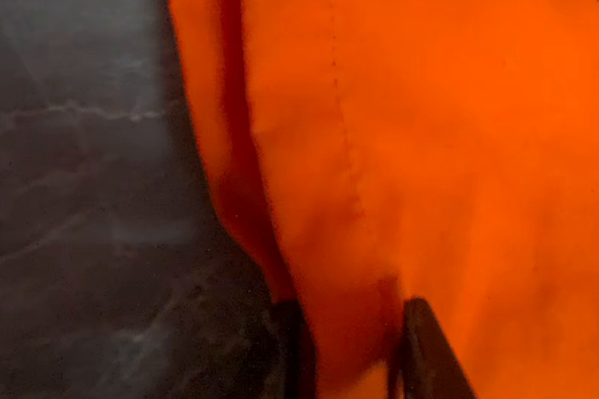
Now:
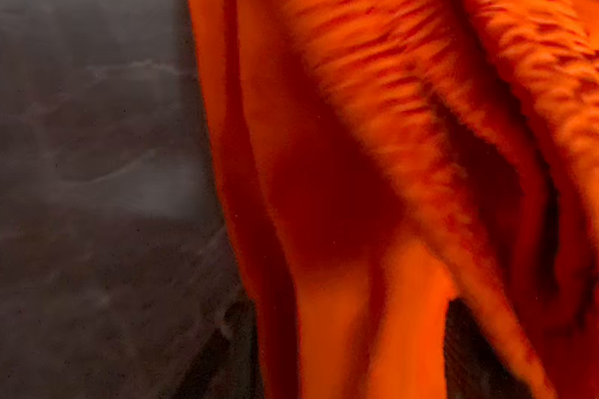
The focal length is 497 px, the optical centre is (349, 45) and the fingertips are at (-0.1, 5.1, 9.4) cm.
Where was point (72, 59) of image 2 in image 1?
out of view
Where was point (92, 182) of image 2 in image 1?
out of view
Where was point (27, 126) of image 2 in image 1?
out of view
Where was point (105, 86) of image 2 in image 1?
[13, 137]
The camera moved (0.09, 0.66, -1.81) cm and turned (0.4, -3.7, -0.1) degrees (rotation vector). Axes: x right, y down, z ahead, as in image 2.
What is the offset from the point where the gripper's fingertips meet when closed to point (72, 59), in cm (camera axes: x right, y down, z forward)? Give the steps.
In image 1: out of view, so can't triangulate
Estimated depth ≈ 9.9 cm
Right of the camera = (x - centre x) * depth / focal length = (72 - 349) * 9.9 / 497 = -5.5 cm
Down from the camera = (y - centre y) * depth / focal length = (59 - 45) * 9.9 / 497 = 0.3 cm
Offset = (right, down, depth) - fingertips = (-5.5, 0.3, 9.9) - (-0.1, 5.1, 9.4) = (-5.4, -4.8, 0.5) cm
Would the fingertips close on that exact spot? no
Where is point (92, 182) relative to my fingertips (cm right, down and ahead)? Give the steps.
In image 1: out of view, so can't triangulate
Estimated depth ≈ 9.8 cm
Right of the camera ≈ -5.1 cm
Down from the camera ≈ 2.5 cm
Offset = (right, down, depth) - fingertips = (-5.1, 2.5, 9.8) - (-0.1, 5.1, 9.4) = (-5.0, -2.6, 0.4) cm
Would the fingertips close on that exact spot? no
